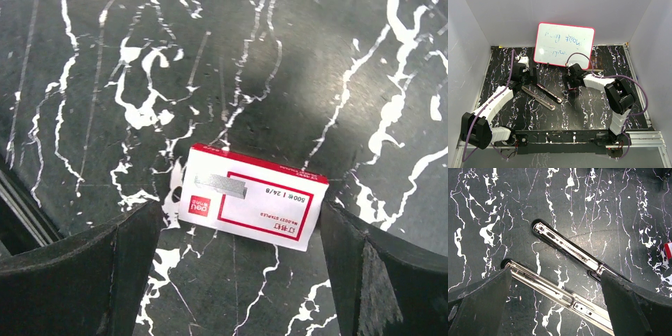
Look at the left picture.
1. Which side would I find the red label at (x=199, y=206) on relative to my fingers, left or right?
left
